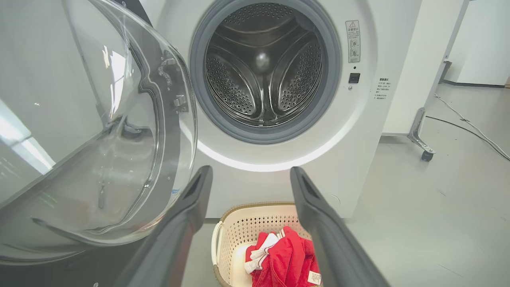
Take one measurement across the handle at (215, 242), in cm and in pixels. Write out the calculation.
Actual span ≈ 8.5 cm
Edge pixels: (213, 265), (217, 222)
Span in the image = sqrt((217 - 213)^2 + (265 - 222)^2) = 43 px
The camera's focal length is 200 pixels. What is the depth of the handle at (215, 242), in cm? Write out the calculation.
Distance from the camera = focal length * actual span / span in the image = 200 * 8.5 / 43 = 39.5 cm
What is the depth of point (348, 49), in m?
0.383
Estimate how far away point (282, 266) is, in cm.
39.4
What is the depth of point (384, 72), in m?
0.386
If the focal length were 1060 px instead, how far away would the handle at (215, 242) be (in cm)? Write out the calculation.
Distance from the camera = focal length * actual span / span in the image = 1060 * 8.5 / 43 = 209.5 cm
